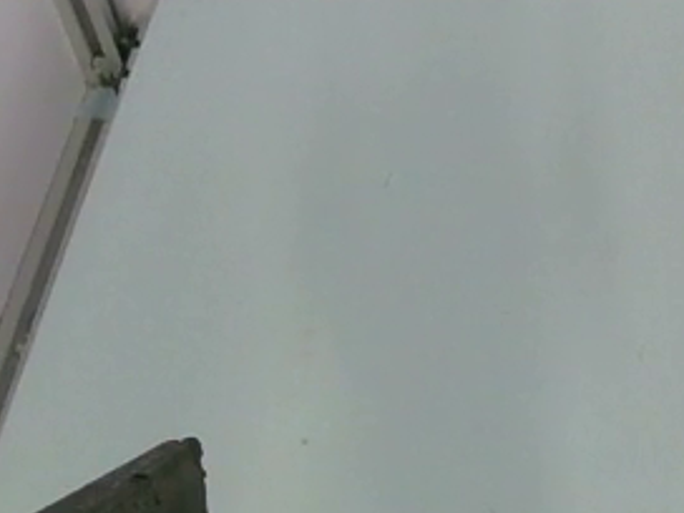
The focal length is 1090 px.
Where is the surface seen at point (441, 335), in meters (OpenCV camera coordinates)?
(0.049, 0.038, 0.520)

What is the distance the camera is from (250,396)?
1.687 feet

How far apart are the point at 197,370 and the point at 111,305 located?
0.215ft

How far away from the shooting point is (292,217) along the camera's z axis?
59.0cm

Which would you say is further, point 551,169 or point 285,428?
point 551,169

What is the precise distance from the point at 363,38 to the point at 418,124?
88mm

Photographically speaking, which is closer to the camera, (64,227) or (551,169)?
(551,169)

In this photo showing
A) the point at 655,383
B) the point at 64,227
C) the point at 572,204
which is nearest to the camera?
the point at 655,383

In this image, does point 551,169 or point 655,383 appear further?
point 551,169

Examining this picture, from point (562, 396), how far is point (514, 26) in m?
0.278

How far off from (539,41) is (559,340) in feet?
0.752

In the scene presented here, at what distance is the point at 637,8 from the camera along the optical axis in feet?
2.193

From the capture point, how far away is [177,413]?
0.515 meters

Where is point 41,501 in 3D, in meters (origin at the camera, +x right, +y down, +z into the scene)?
(-0.128, 0.108, 0.493)

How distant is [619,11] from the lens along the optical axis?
26.31 inches

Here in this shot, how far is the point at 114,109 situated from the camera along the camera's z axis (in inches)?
29.05

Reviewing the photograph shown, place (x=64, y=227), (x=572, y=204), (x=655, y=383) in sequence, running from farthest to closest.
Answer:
(x=64, y=227) → (x=572, y=204) → (x=655, y=383)

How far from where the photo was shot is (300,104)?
651 millimetres

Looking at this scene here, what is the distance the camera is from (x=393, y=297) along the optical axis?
0.541 meters

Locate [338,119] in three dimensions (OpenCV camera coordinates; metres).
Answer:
(0.001, -0.078, 0.637)

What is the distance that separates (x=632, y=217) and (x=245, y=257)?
201mm

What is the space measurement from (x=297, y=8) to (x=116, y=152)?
0.155 metres

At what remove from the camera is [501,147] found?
0.602m
